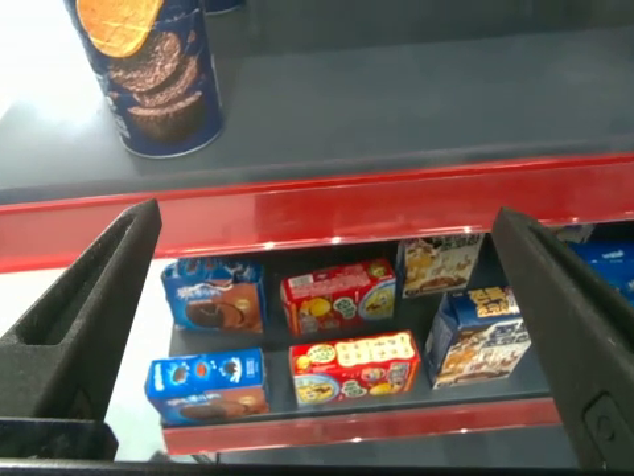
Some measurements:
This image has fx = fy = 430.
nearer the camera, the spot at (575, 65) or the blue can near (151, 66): the blue can near (151, 66)
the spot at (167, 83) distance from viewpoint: 21.0 centimeters
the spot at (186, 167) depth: 23.1 centimeters
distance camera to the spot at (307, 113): 26.7 centimeters
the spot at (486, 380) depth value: 54.6 centimeters
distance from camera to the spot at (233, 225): 23.4 centimeters
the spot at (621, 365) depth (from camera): 7.9 centimeters
